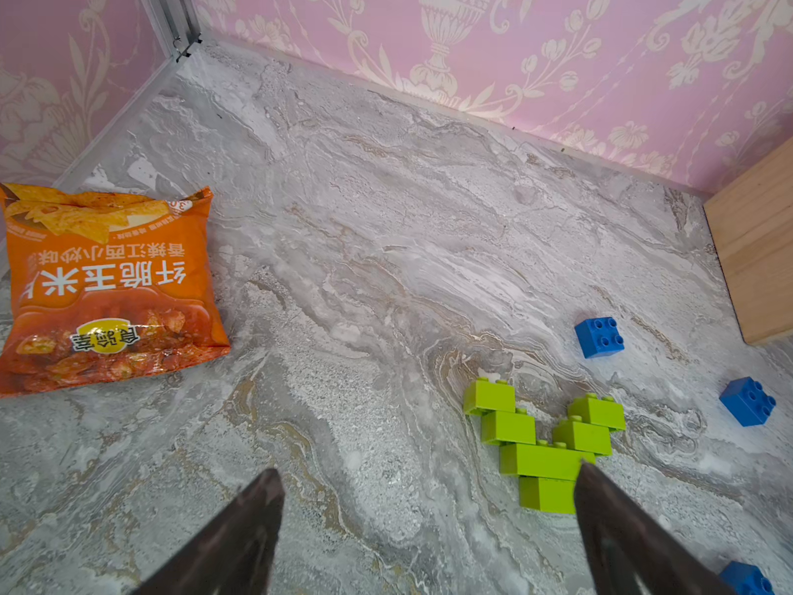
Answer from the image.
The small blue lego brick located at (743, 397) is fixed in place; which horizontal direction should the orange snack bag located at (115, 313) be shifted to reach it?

right

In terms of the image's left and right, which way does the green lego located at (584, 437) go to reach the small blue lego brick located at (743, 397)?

right

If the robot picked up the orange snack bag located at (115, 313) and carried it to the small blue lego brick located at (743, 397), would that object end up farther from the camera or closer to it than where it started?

farther

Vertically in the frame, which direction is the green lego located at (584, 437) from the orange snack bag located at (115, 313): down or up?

down

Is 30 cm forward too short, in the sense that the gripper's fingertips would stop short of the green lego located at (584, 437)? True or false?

false

